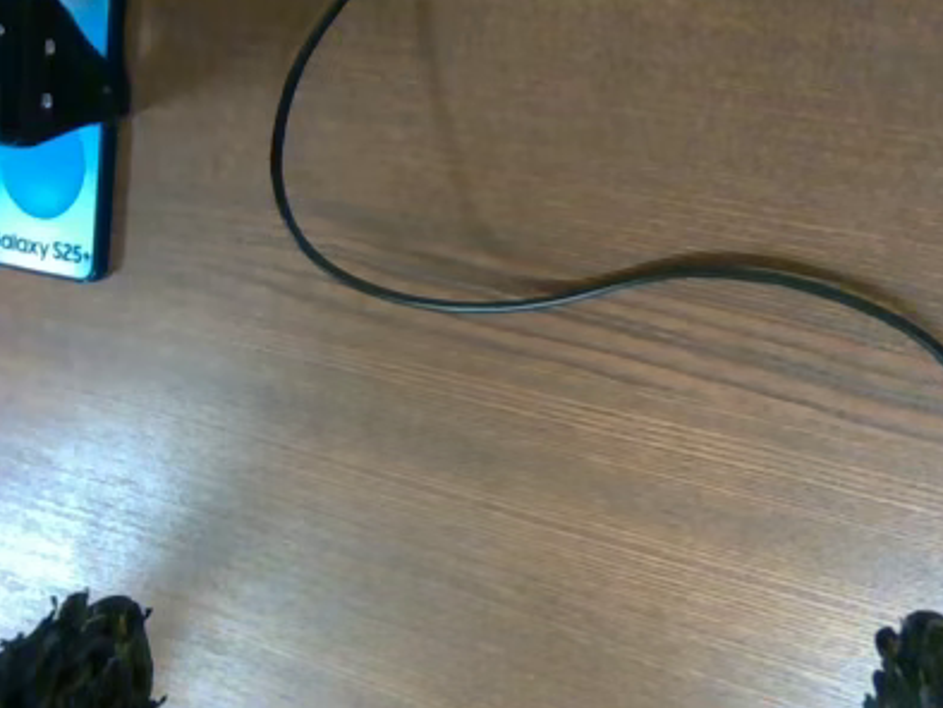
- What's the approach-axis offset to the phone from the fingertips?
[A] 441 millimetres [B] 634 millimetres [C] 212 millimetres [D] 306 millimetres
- D
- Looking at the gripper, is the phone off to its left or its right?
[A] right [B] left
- B
